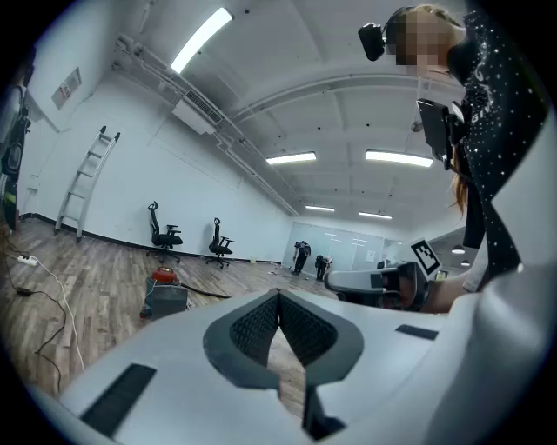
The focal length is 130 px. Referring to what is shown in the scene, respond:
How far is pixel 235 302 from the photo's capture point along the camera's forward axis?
82 mm

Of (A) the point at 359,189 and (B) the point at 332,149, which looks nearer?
(B) the point at 332,149

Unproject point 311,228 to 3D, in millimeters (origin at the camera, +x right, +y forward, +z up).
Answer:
(1665, 6695, -281)

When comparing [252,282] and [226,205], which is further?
[226,205]

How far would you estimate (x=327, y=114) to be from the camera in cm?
226.2

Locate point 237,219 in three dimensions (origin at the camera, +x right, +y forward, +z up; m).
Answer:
(-1.431, 4.365, 0.113)

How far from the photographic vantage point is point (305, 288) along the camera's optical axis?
3.506 meters

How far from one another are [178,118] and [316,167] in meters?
4.272

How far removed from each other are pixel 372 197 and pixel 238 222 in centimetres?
548.1

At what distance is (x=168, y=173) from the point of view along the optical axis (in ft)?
7.745

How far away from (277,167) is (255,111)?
2.462m

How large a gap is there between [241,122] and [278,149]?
1397mm

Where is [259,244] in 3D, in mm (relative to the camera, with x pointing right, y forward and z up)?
(-815, 5474, -931)

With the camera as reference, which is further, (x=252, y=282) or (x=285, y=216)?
(x=285, y=216)

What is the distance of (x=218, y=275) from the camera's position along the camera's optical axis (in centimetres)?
257.2

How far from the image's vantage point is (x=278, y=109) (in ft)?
8.072

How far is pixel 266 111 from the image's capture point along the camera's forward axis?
255.7 cm

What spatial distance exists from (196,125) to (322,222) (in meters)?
6.310

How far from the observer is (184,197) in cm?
281.4

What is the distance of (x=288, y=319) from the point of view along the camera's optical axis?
3.40 inches

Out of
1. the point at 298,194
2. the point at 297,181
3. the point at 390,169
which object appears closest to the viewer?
the point at 390,169

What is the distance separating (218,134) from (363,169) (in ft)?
13.888

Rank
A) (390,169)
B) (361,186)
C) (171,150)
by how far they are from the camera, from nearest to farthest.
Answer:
(171,150)
(390,169)
(361,186)
